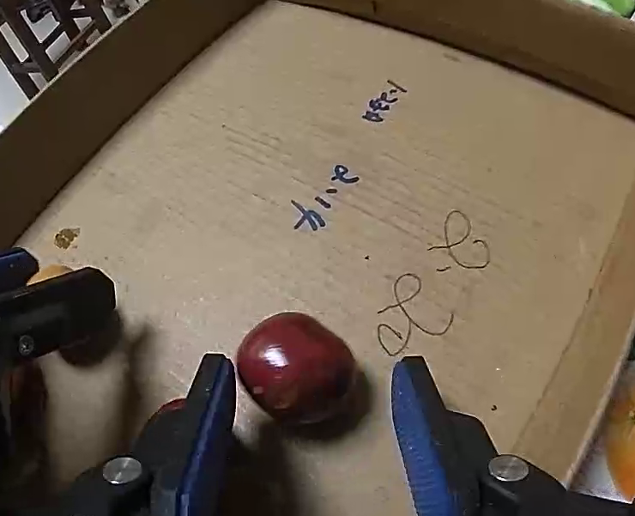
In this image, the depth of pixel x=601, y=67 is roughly 0.161 metres.
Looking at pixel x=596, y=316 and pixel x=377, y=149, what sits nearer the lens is pixel x=596, y=316.
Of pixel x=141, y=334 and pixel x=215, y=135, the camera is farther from pixel x=215, y=135.
